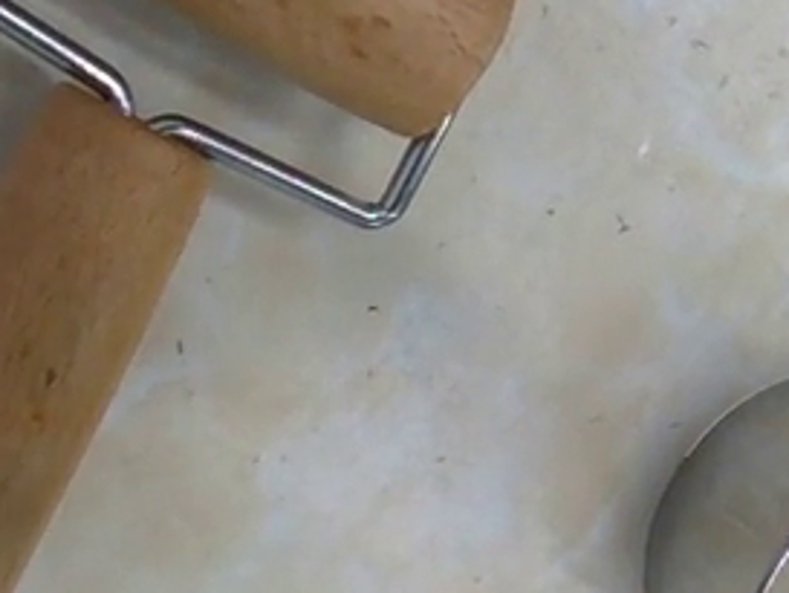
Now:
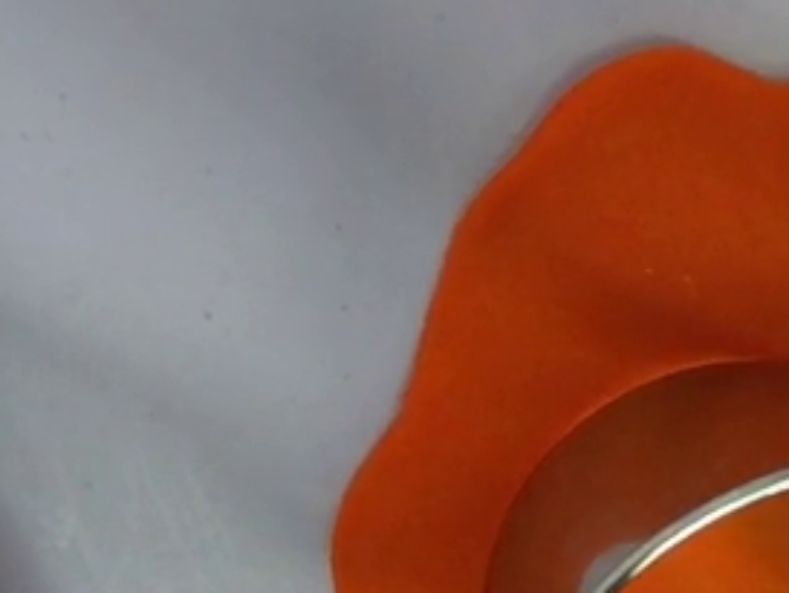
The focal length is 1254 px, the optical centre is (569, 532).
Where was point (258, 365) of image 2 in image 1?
out of view
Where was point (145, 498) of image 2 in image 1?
out of view
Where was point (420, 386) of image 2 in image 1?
out of view
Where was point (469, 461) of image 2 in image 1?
out of view
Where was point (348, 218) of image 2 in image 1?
out of view
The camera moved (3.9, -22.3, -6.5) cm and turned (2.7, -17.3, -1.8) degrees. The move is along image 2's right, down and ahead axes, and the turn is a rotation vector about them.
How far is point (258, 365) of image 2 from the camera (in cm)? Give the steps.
Same point in image 1: out of view, so can't triangulate
Estimated depth ≈ 14.9 cm
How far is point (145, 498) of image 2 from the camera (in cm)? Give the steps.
Same point in image 1: out of view, so can't triangulate
Estimated depth ≈ 15.3 cm
